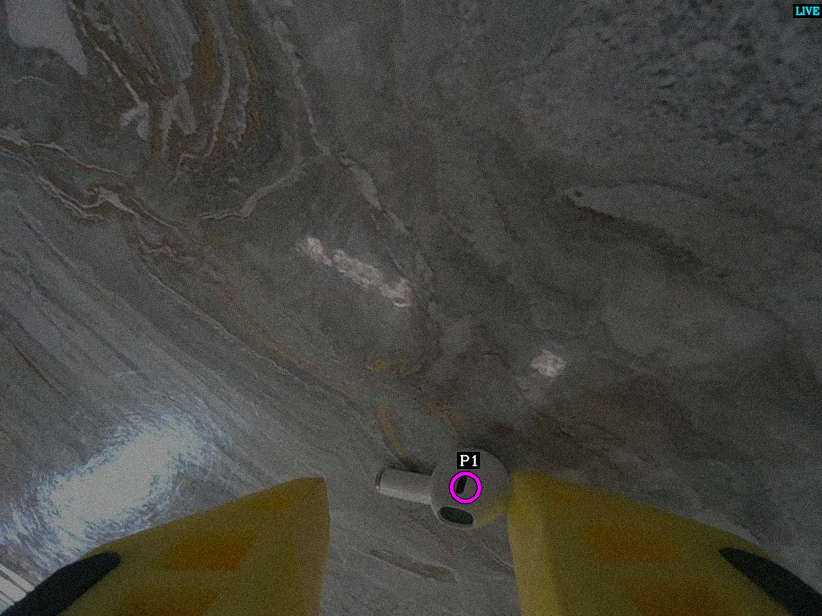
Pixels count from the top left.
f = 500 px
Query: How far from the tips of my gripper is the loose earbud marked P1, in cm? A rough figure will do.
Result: 1 cm
